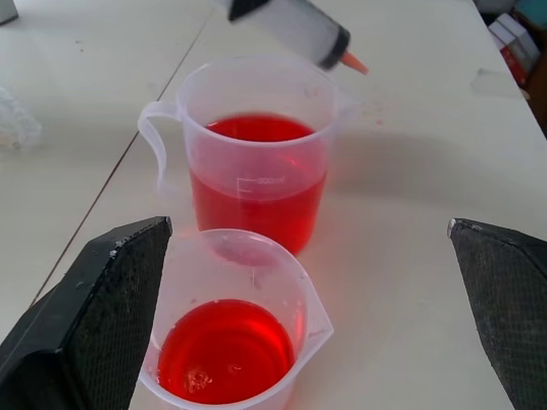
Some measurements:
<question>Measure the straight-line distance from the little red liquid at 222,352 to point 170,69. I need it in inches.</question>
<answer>~12.9 inches</answer>
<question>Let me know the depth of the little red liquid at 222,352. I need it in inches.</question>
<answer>~8.4 inches</answer>
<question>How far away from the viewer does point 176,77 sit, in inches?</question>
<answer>~16.8 inches</answer>
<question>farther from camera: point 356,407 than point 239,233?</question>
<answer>yes</answer>
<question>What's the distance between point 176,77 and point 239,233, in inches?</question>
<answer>~11.8 inches</answer>
